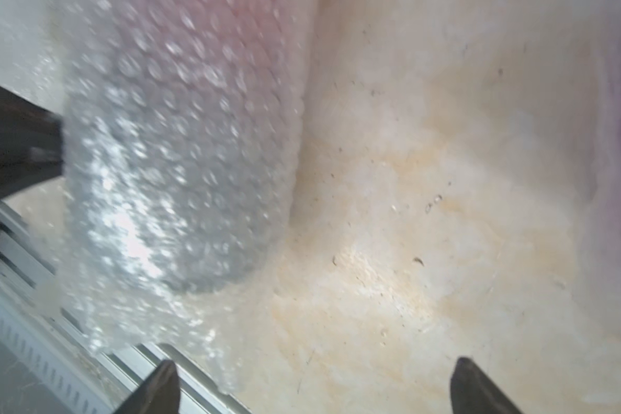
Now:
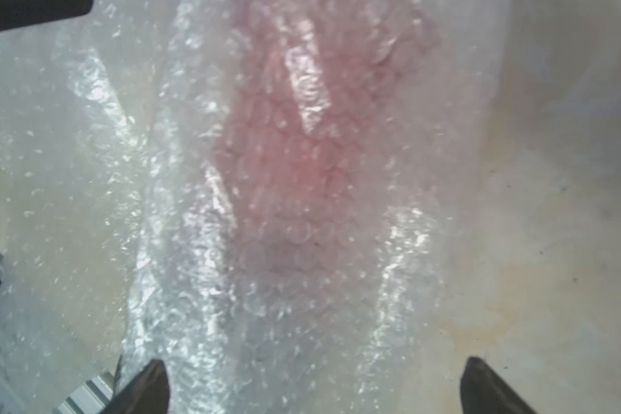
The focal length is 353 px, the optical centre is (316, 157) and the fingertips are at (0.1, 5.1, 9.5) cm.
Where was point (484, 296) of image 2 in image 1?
[417, 115]
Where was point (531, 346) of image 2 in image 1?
[469, 154]
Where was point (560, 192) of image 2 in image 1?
out of view
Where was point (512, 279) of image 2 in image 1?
[441, 88]
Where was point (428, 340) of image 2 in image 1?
[372, 177]
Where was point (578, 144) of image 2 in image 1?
out of view
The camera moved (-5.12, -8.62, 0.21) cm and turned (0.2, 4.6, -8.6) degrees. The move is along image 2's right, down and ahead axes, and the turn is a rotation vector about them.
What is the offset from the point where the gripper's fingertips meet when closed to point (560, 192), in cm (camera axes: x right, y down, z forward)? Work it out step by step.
Match in image 1: out of view, so can't triangulate
Estimated depth ≈ 18.1 cm
Right of the camera ≈ 12.5 cm
Down from the camera ≈ 1.6 cm
Offset = (right, down, depth) - fingertips = (12.5, 1.6, 18.1) - (0.1, 5.1, 9.5) = (12.4, -3.5, 8.6) cm
Would closing now pinch that exact spot? no
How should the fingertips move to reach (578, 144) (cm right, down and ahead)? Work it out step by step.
Match in image 1: out of view, so can't triangulate
Estimated depth ≈ 17.7 cm
Right of the camera = (x - centre x) · depth / focal length = (578 - 316) · 17.7 / 353 = 13.1 cm
Down from the camera = (y - centre y) · depth / focal length = (144 - 157) · 17.7 / 353 = -0.7 cm
Offset = (right, down, depth) - fingertips = (13.1, -0.7, 17.7) - (0.1, 5.1, 9.5) = (13.0, -5.8, 8.2) cm
Would closing now pinch that exact spot? no
